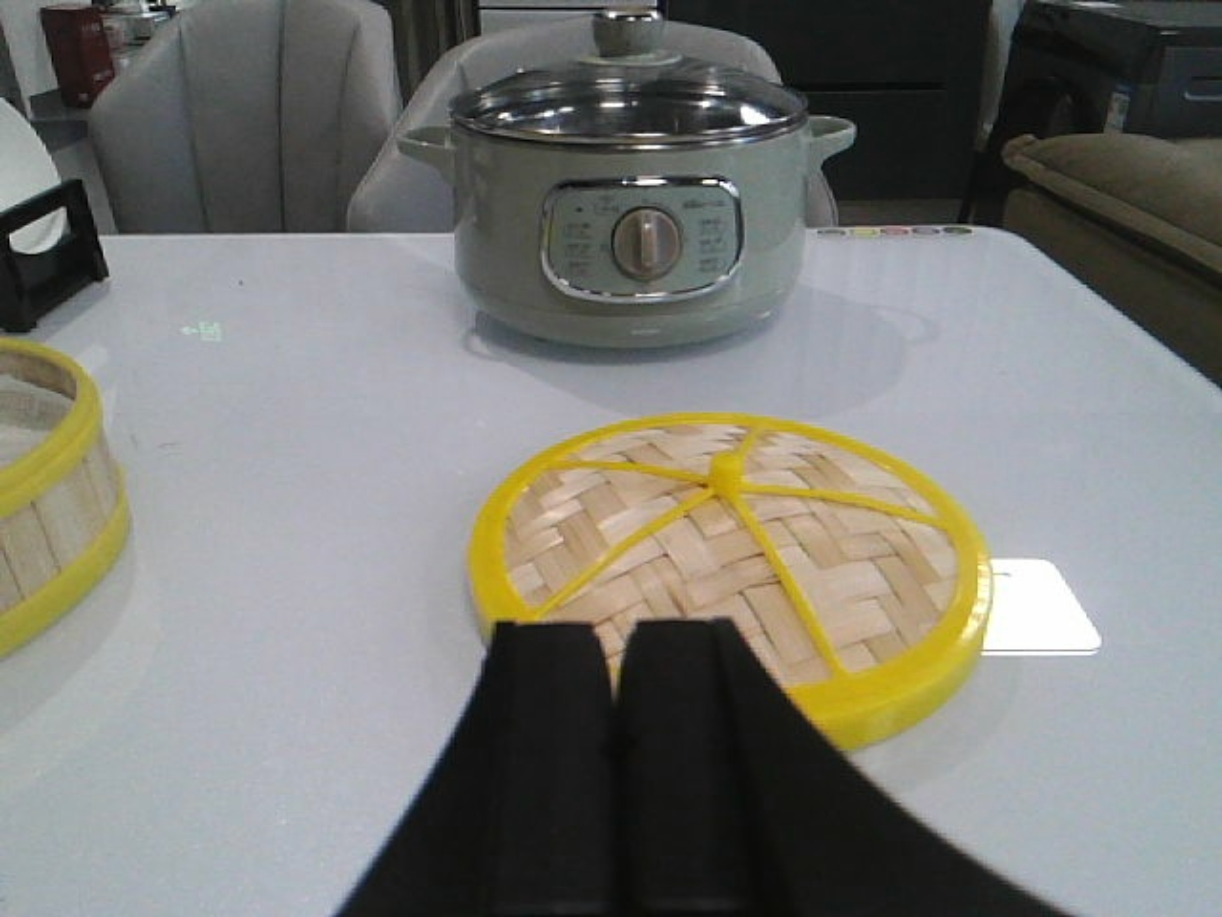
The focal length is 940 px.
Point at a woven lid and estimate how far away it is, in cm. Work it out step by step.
Position in the image: (787, 530)
Edges: (509, 475), (982, 639)
Size in pixels = √((982 - 509)² + (639 - 475)²) = 501 px
Real size ≈ 21.6 cm
Depth = focal length × real size / size in pixels = 940 × 21.6 / 501 = 40.5 cm
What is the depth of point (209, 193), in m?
1.466
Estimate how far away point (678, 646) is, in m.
0.111
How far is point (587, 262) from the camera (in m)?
0.557
